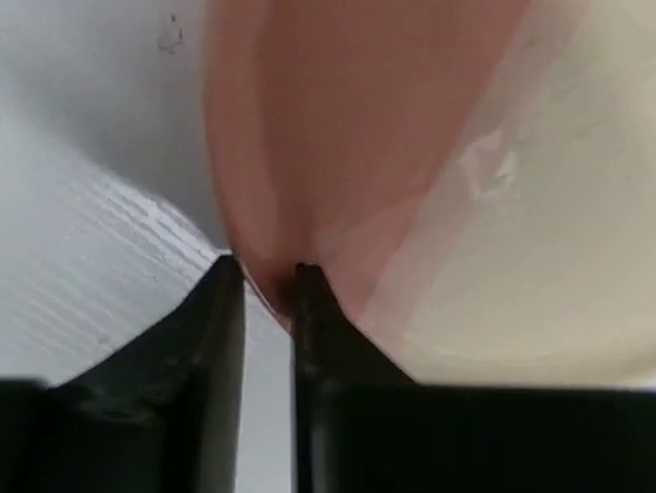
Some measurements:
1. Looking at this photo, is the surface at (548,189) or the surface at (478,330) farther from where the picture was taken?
The surface at (478,330)
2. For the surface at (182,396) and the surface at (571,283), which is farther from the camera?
The surface at (571,283)
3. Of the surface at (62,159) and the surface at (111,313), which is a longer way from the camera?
The surface at (111,313)
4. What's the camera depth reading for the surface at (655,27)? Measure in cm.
13.0 cm
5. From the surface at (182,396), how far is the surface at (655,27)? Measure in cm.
11.6 cm
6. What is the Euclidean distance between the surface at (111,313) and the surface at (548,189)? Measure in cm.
10.6 cm
